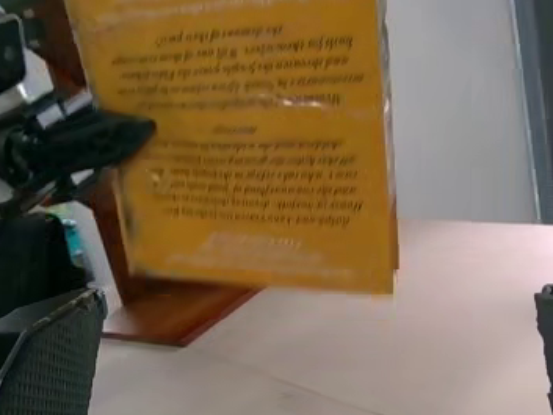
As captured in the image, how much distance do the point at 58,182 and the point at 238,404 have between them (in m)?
0.232

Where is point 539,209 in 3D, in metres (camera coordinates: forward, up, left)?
(0.893, -0.003, -0.375)

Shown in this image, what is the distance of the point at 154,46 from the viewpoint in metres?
0.310

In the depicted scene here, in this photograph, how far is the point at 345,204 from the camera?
30.1 cm

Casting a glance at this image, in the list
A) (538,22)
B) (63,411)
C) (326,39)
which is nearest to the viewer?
(63,411)

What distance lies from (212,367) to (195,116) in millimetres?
300

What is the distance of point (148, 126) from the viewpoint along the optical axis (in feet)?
1.069

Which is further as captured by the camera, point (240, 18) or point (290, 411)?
point (290, 411)

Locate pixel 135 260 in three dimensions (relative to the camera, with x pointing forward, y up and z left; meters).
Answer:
(0.363, -0.032, 0.083)

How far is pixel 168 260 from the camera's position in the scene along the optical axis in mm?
353

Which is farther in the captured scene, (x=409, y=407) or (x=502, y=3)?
(x=502, y=3)

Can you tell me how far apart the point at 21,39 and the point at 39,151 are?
6.8cm

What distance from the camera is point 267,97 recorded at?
0.296 metres

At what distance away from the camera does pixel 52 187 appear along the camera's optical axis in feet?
1.153

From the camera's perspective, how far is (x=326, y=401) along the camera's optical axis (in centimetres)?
45.3

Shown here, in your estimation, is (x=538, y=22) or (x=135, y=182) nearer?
(x=135, y=182)

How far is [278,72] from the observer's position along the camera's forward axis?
28.9 cm

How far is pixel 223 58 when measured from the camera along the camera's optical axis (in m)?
0.297

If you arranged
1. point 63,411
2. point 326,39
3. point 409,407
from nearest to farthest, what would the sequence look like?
point 63,411
point 326,39
point 409,407

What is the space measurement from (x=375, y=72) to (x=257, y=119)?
6.1 centimetres

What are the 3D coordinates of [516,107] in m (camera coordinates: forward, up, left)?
(0.889, 0.140, -0.337)

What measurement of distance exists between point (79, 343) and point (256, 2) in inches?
8.71

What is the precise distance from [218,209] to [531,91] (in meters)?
0.685
